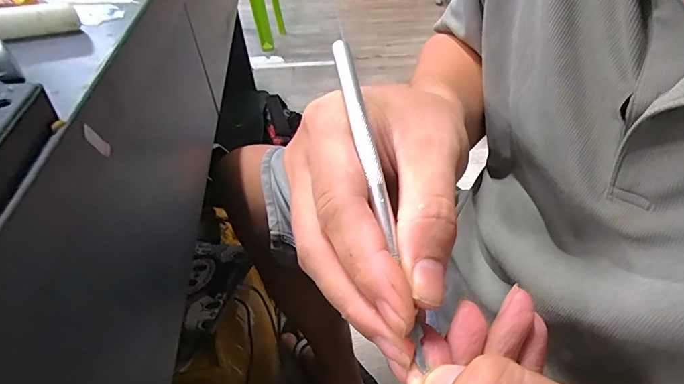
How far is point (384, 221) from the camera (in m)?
0.161
